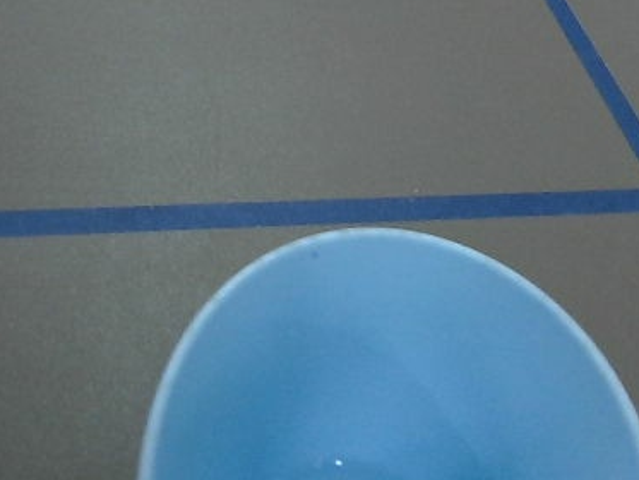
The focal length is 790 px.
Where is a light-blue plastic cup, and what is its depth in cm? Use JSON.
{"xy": [379, 398], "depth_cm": 17.5}
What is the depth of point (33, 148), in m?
0.262
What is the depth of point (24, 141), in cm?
26.5
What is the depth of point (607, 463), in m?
0.134
